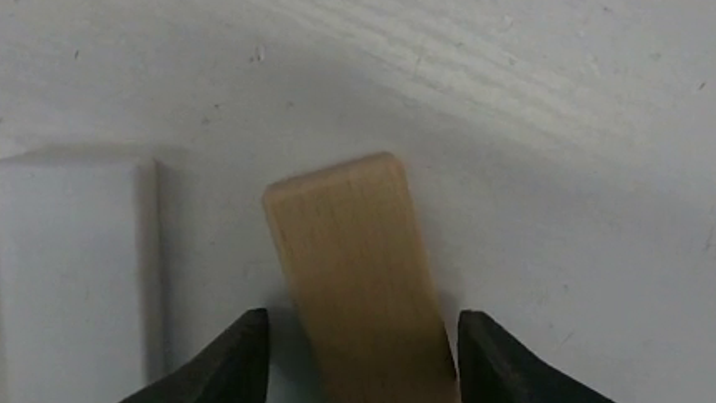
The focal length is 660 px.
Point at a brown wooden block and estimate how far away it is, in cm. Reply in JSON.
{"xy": [345, 228], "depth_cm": 13.9}
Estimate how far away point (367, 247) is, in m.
0.140
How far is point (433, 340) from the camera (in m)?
0.144
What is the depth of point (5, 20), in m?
0.136
